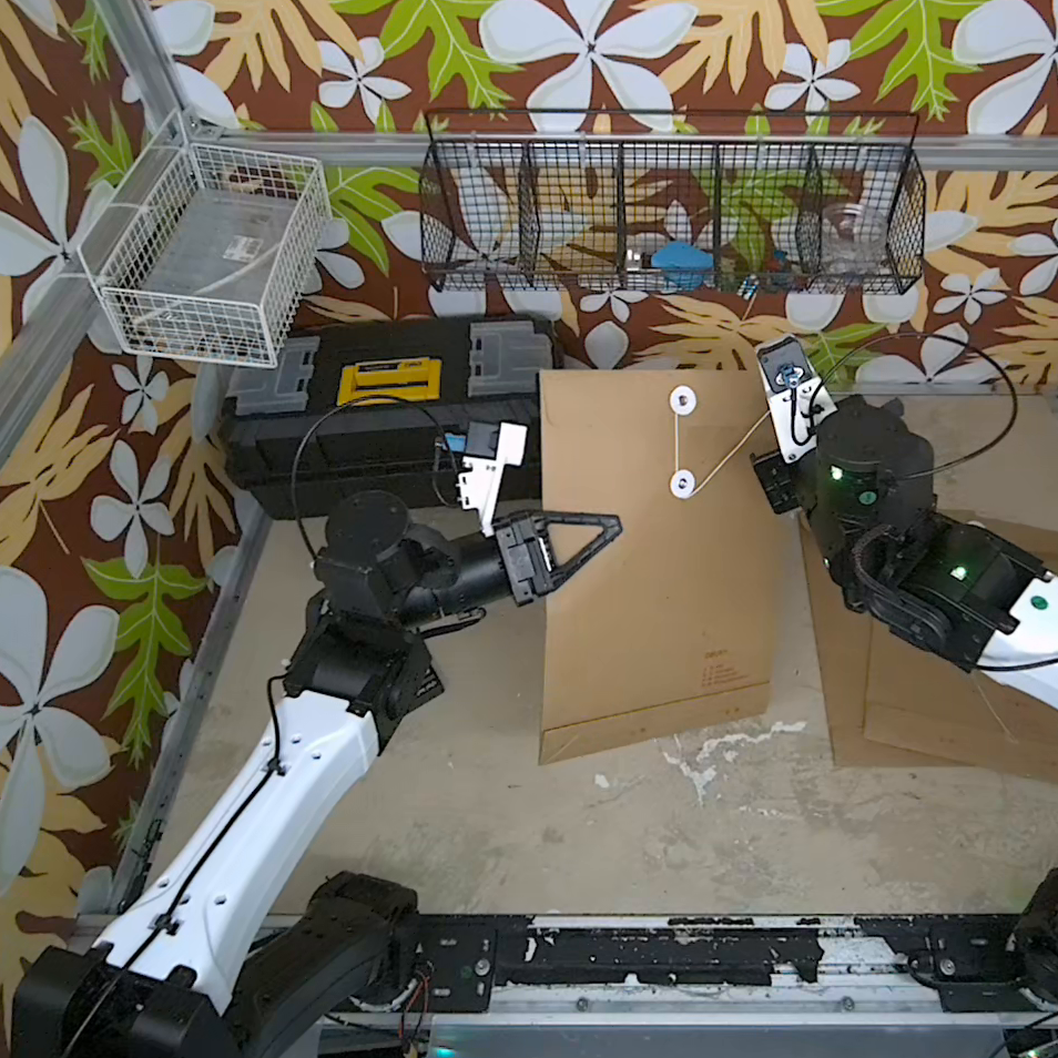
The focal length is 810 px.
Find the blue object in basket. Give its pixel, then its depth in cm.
(687, 264), 96.1 cm
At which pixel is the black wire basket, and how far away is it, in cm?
(626, 203), 99.1 cm
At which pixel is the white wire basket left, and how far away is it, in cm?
(204, 253), 86.3 cm
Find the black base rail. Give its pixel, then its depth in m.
(966, 960), 0.761 m
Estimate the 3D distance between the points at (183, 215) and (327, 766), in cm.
69.2
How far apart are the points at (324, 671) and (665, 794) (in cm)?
43.6
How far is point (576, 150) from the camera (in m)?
0.93
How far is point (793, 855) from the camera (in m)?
0.82
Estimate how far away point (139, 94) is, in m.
0.88
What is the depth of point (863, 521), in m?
0.52
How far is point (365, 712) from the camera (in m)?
0.54
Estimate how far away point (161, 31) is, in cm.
86.6
